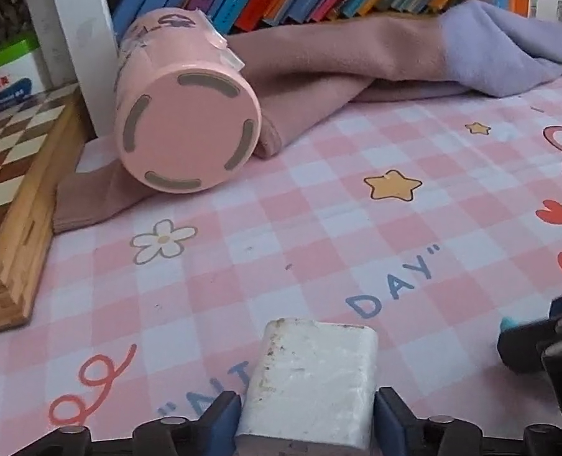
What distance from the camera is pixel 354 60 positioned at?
353 mm

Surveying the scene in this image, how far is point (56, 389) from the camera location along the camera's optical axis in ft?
0.623

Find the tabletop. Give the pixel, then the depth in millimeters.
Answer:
(309, 232), 255 millimeters

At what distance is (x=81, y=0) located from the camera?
331 mm

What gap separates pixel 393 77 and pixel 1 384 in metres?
0.348

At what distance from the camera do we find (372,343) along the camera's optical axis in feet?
0.484

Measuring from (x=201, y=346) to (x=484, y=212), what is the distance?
0.570 ft

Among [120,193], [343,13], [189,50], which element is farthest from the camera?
[343,13]

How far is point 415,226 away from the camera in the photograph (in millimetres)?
249

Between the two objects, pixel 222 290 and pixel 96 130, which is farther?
pixel 96 130

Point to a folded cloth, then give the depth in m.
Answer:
(372,52), 0.354 m

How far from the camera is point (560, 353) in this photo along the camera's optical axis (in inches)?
3.59

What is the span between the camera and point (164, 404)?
17.9 cm

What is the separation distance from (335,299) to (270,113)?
0.166 m

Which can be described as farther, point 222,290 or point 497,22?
point 497,22

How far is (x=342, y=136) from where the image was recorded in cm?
33.7

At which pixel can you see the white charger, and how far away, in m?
(313, 400), 0.132 m

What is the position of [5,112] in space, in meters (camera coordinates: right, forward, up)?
(-0.272, 0.393, 0.122)

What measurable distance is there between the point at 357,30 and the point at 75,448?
1.203ft

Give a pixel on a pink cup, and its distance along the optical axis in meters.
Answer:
(185, 133), 0.264 meters

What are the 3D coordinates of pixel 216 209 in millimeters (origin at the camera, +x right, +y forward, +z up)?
(-39, 283, 12)
